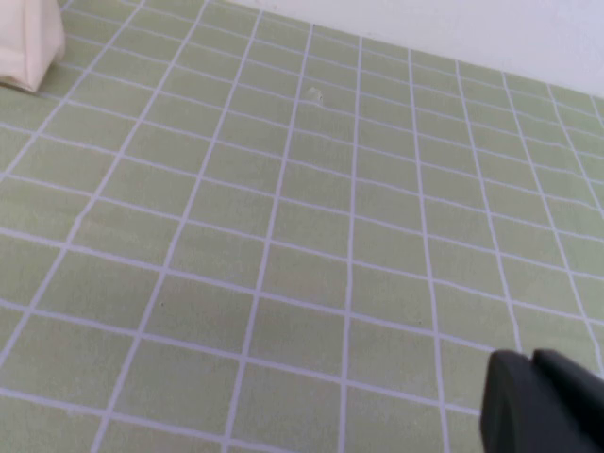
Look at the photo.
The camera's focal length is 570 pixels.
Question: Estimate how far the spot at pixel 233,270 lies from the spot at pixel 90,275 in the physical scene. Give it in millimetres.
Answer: They're about 72 millimetres apart.

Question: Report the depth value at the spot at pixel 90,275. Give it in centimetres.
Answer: It's about 28.2 centimetres away.

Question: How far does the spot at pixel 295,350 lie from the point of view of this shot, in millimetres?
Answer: Around 283 millimetres.

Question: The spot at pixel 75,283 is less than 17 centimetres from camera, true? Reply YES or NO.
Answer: NO

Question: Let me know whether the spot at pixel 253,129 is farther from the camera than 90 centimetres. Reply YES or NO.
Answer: NO

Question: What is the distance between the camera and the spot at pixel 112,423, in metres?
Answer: The spot at pixel 112,423 sits about 0.235 metres away.

